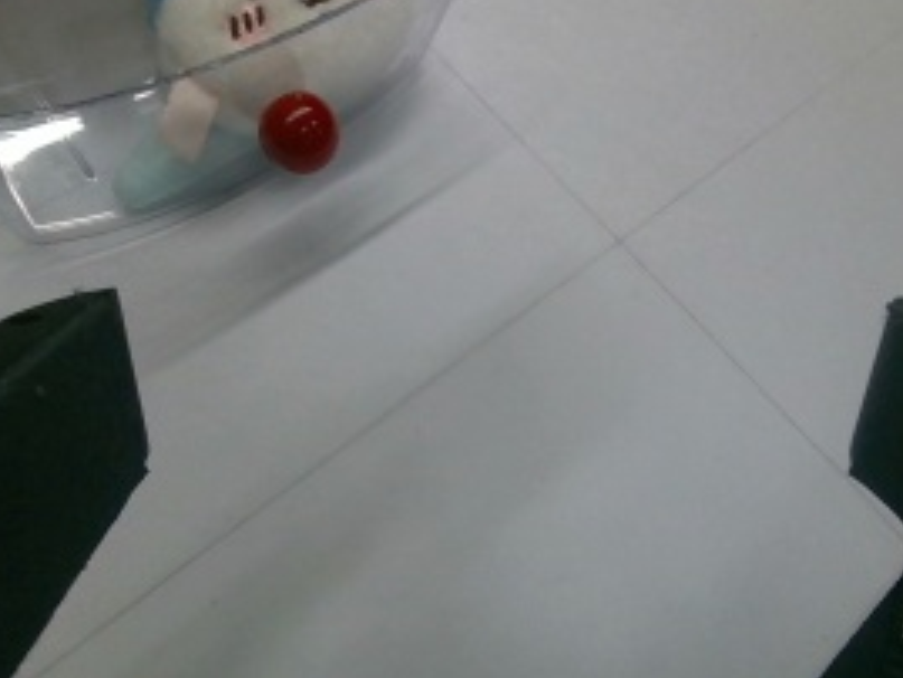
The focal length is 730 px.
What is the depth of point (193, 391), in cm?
16.3
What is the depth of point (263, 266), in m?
0.18
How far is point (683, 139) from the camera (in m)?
0.21
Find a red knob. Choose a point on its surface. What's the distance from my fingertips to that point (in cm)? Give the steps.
Where the fingertips would meet: pixel (482, 354), depth ≈ 10.8 cm
Red knob: pixel (300, 132), depth ≈ 15.2 cm
Forward = object depth − fingertip depth = 15.2 − 10.8 = 4.4 cm
Right of the fingertips ≈ -3.6 cm
Down from the fingertips ≈ -4.8 cm
Total distance = √(forward² + right² + down²) = √(4.4² + (-3.6)² + (-4.8)²) = 7.4 cm
